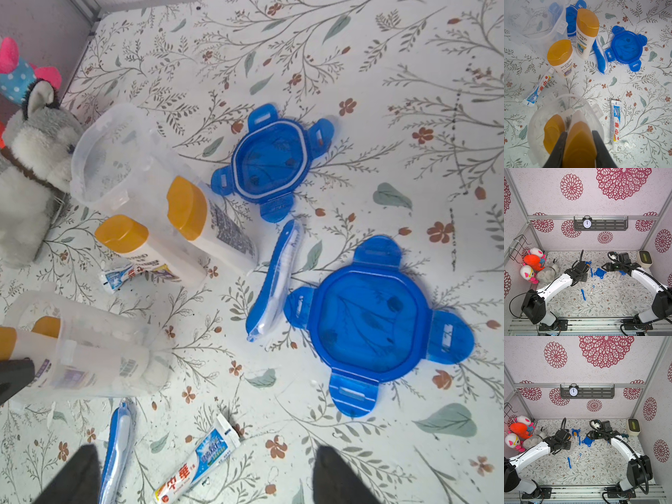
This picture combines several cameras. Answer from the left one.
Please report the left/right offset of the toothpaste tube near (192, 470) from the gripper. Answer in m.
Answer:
0.013 m left to line up with the toothpaste tube near (192, 470).
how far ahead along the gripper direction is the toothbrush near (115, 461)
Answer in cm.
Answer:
Looks like 16.3 cm.
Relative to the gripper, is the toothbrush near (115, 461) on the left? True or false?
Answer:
True.
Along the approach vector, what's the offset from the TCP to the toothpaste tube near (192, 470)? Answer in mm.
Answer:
Still 129 mm.
